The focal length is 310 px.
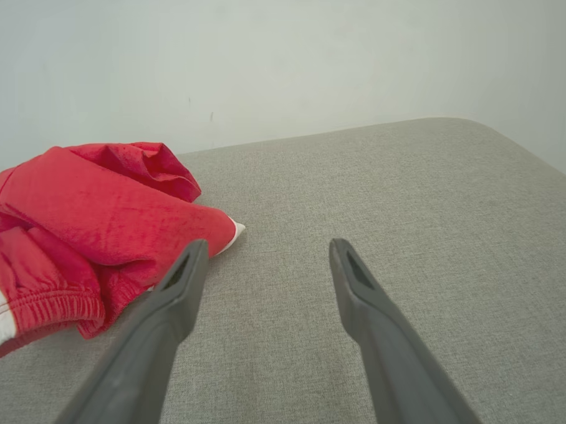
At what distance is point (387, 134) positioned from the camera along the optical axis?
16.71 inches

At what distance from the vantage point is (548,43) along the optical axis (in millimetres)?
539

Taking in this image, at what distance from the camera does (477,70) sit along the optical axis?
559 mm

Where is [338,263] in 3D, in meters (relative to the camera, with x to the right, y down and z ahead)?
(0.017, 0.016, 0.096)

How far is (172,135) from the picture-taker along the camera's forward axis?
23.13 inches

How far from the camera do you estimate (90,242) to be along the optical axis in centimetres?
18.4

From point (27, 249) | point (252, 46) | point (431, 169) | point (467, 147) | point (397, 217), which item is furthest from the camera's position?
point (252, 46)

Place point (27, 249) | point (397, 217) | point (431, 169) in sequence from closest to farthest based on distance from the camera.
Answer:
point (27, 249) → point (397, 217) → point (431, 169)

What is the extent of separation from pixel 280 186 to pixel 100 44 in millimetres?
417

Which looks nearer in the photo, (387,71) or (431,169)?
(431,169)

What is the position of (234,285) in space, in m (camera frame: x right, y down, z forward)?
(-0.037, 0.056, 0.233)

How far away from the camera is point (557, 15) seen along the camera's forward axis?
513 millimetres

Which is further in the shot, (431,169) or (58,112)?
(58,112)

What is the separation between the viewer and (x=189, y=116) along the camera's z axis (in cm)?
57.0

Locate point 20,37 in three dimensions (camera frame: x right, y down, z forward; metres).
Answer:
(-0.425, -0.284, 0.470)

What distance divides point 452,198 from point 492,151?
134 mm

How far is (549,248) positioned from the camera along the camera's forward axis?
24.1cm

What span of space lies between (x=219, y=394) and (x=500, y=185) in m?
0.321

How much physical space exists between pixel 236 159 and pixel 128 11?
311 millimetres

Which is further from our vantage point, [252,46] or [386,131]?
[252,46]

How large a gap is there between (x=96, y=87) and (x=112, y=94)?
28mm

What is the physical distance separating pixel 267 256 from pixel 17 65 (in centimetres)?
57.5

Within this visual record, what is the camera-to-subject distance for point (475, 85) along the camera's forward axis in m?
0.577
